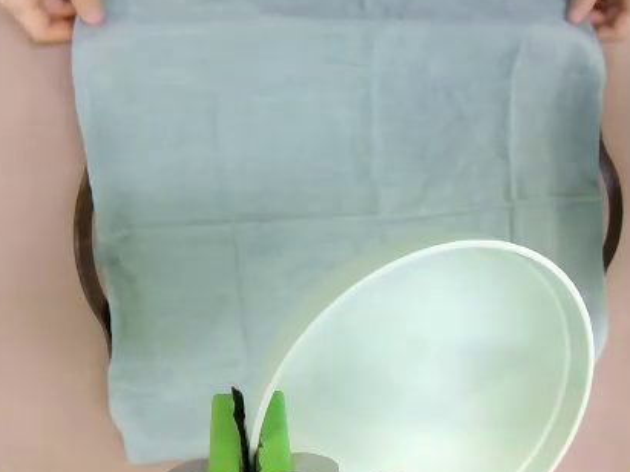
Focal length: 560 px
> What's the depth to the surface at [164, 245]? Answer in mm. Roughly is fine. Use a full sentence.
The depth of the surface at [164, 245] is 380 mm.
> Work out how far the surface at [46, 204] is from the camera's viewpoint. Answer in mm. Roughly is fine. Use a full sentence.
The camera's distance to the surface at [46, 204] comes out to 368 mm.
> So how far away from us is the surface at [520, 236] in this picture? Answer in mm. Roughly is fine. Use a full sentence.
From where the picture was taken, the surface at [520, 236] is about 430 mm away.
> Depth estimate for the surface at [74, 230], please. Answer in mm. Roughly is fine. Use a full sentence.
The surface at [74, 230] sits 340 mm from the camera.
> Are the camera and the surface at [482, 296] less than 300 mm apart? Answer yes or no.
yes
